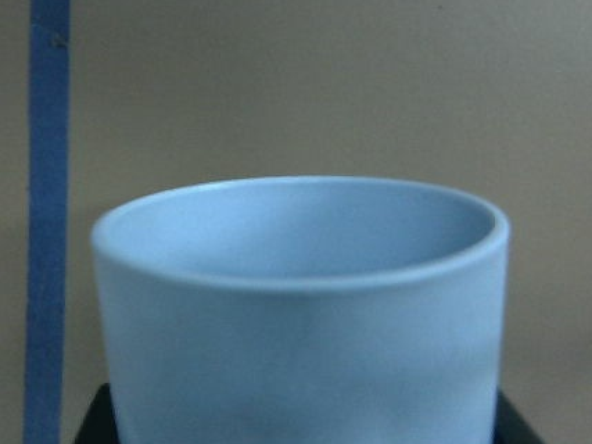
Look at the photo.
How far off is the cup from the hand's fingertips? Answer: Something like 57 millimetres.
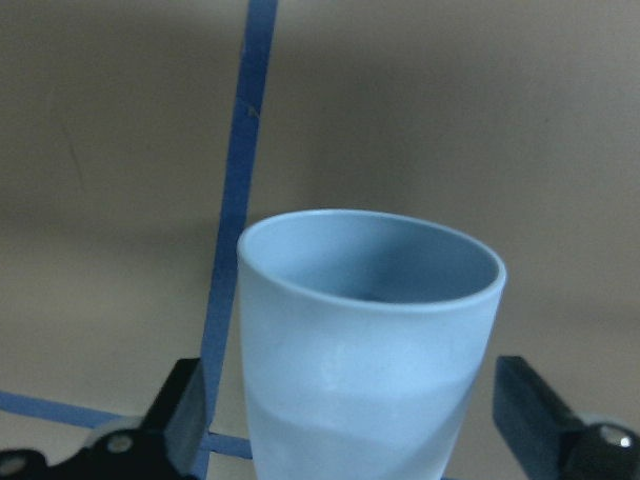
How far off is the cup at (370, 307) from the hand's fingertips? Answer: Something like 44 millimetres.
